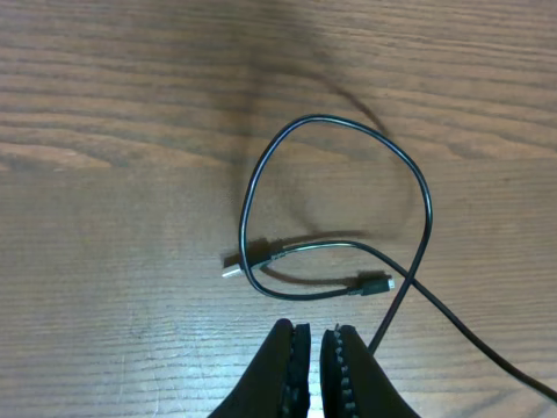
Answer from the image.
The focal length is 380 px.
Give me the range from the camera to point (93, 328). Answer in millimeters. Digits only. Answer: 253
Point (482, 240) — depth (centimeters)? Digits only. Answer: 27.5
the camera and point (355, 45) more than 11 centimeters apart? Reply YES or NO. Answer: YES
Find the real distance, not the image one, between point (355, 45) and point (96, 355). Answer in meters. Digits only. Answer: 0.277
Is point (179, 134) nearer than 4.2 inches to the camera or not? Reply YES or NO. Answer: NO
